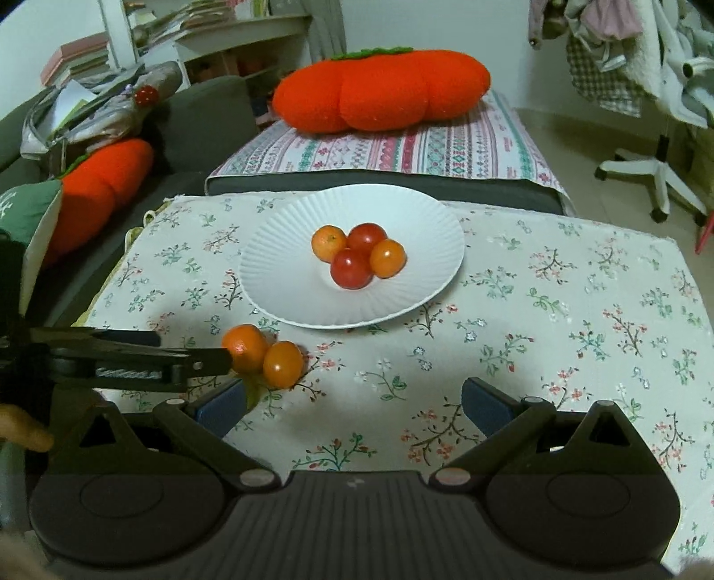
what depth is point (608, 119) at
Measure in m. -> 1.198 m.
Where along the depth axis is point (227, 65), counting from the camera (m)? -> 1.244 m.
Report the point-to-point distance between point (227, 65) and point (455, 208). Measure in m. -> 1.558 m.
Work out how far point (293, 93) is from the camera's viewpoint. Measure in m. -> 0.429 m.
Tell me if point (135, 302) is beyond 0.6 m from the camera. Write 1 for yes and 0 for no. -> 0
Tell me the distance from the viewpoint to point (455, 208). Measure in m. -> 0.392 m.
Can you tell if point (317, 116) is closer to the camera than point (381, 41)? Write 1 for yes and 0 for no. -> 1
